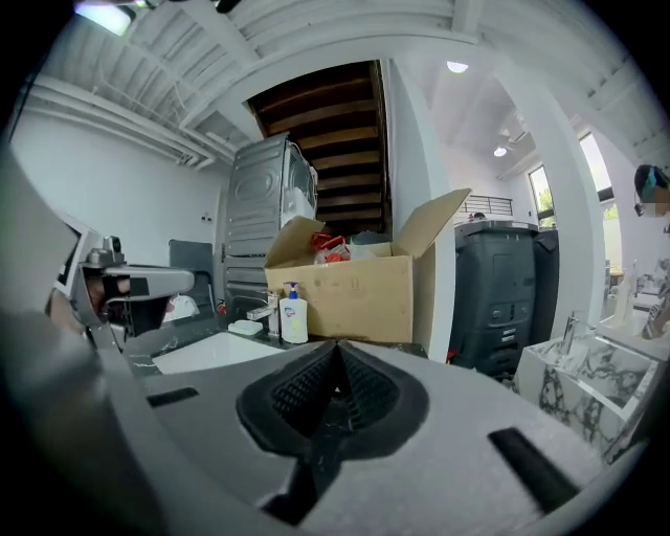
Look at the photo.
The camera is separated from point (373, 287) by 0.455 m.
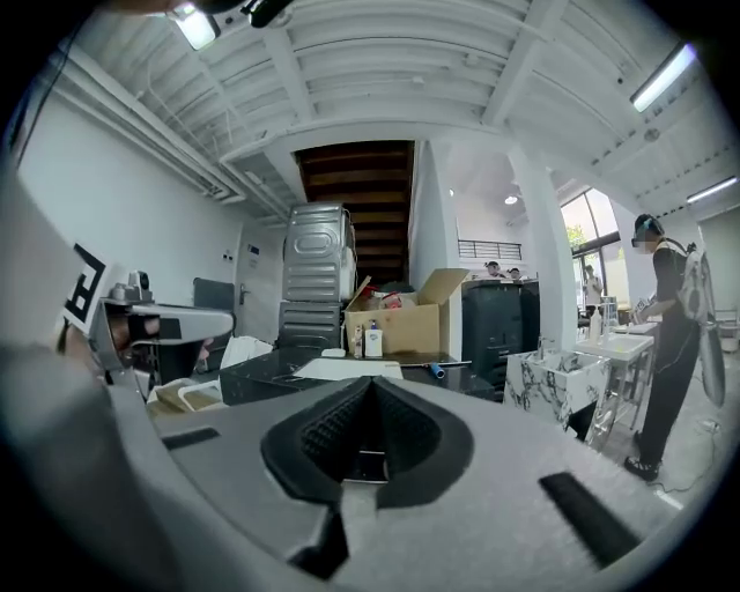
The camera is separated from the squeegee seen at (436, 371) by 0.596 m.
